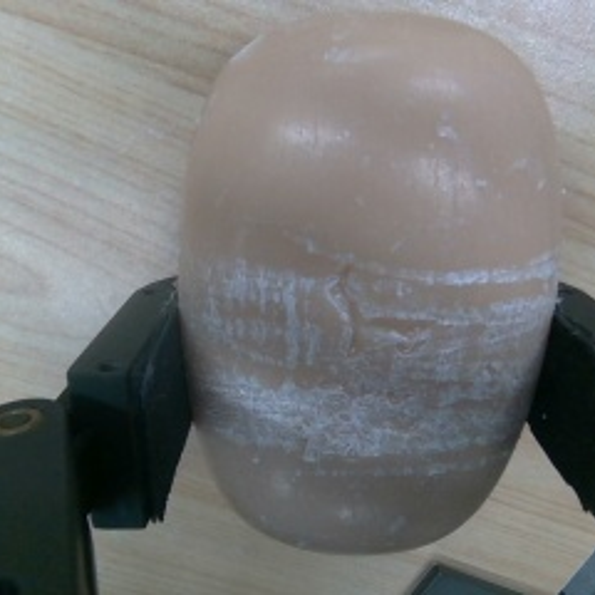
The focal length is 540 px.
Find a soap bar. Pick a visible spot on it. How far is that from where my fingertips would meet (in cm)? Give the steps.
Where the fingertips would meet: at (366, 338), depth ≈ 11.2 cm
Soap bar: at (370, 266), depth ≈ 6.9 cm
Forward = object depth - fingertip depth = 6.9 - 11.2 = -4.3 cm
Right of the fingertips ≈ -0.3 cm
Down from the fingertips ≈ -1.2 cm
Straight-line distance = √(forward² + right² + down²) = √((-4.3)² + (-0.3)² + (-1.2)²) = 4.5 cm
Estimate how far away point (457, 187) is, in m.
0.07
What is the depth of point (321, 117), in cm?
6.6
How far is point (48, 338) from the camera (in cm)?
11.6
